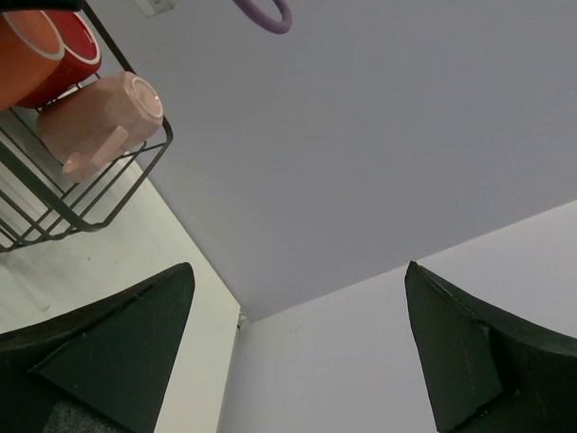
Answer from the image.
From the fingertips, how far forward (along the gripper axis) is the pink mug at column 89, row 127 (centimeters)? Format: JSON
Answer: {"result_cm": 24.1}
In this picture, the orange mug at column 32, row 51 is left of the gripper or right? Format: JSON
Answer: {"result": "left"}
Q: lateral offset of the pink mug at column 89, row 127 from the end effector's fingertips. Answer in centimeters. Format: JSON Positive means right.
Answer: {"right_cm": -22.7}
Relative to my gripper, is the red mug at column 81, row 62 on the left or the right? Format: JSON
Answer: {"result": "left"}
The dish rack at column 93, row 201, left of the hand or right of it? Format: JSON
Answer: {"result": "left"}
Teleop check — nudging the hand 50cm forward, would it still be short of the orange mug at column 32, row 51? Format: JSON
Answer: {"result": false}
